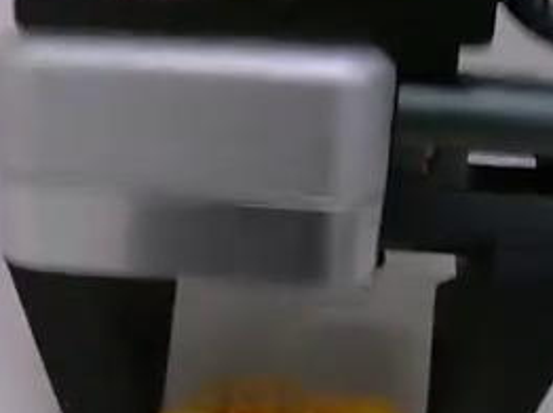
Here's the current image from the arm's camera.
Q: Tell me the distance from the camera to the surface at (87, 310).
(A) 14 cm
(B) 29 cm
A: A
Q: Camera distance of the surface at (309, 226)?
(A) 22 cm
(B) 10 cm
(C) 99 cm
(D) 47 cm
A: B
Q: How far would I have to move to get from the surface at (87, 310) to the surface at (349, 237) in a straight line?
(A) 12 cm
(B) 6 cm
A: B
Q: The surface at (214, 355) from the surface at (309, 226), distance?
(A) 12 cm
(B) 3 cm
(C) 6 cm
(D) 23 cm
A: A
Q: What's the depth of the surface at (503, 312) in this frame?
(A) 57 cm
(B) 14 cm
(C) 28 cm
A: B
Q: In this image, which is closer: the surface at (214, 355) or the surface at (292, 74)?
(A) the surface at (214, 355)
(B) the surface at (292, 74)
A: B
